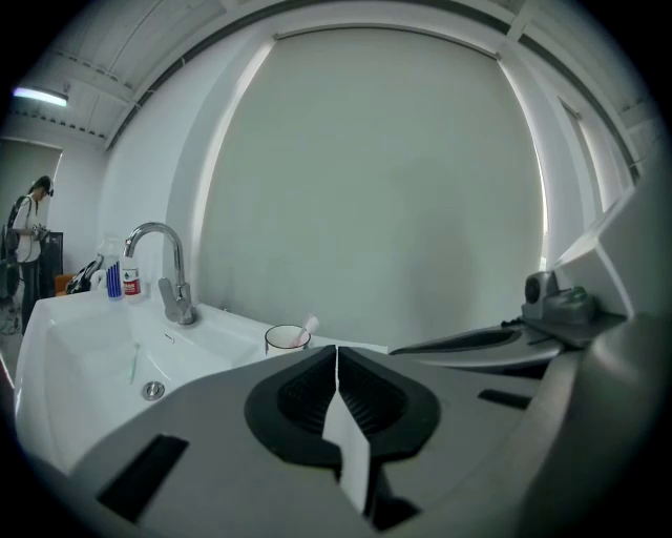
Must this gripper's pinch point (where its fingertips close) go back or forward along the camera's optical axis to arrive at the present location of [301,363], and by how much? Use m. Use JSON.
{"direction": "back", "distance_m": 0.033}

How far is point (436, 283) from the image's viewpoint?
0.463 metres

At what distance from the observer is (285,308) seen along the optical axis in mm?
522

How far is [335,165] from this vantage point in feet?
1.553

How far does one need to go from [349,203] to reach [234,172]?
1.589 feet

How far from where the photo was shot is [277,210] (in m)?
0.504

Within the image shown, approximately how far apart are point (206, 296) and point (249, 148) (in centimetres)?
64.3

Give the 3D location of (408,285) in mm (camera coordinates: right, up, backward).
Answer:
(230, -52, -474)

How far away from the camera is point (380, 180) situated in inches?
18.16

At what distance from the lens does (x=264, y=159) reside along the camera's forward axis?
0.499m

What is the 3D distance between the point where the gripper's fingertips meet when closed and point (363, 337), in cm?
43.8

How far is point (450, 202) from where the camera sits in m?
0.439

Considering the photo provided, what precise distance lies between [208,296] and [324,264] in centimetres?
52.7

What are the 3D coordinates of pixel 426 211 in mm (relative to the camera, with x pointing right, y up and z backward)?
(290, 184, -452)

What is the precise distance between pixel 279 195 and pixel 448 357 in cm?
58.4

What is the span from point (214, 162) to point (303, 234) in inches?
22.43

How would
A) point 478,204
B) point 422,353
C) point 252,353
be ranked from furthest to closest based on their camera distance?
point 478,204, point 252,353, point 422,353

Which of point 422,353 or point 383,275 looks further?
point 383,275

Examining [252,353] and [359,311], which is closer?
[252,353]

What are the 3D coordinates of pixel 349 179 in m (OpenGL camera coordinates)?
(0.042, 0.291, -0.472)

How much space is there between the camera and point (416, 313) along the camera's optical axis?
0.477 meters

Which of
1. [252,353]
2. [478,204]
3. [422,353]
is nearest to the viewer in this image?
[422,353]

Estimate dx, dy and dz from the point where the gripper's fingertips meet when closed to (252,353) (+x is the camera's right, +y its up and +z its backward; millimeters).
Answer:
(-182, -123, -175)

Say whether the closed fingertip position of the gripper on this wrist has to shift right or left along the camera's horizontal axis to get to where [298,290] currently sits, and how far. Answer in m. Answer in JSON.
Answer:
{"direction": "left", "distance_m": 0.131}

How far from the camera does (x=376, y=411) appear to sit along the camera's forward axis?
0.061 metres

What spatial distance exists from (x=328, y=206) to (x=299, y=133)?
0.323 m

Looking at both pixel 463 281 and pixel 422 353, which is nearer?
pixel 422 353
